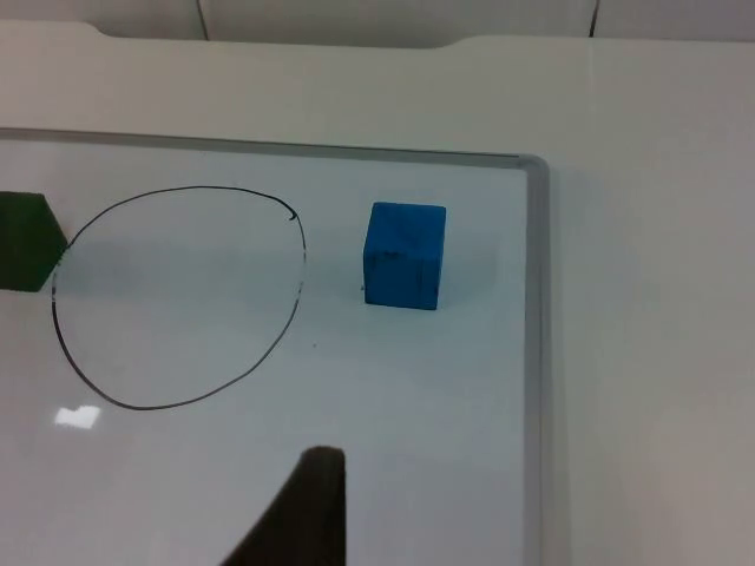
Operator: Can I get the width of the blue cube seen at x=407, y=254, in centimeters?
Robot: My estimate is 4.9 centimeters.
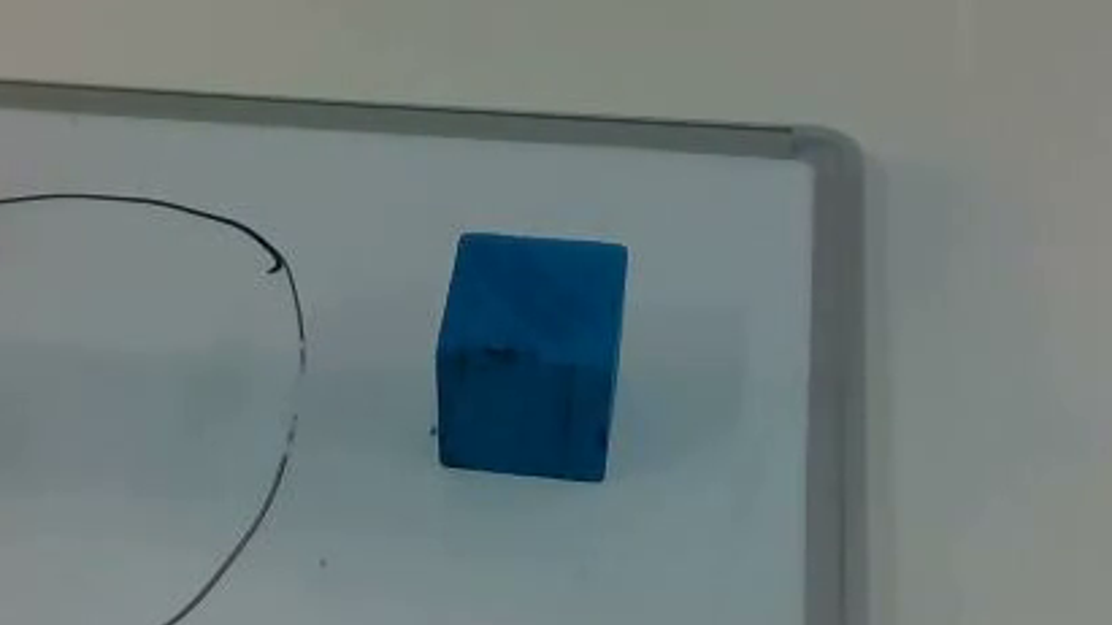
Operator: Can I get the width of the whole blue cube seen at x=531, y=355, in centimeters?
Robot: My estimate is 4.9 centimeters.
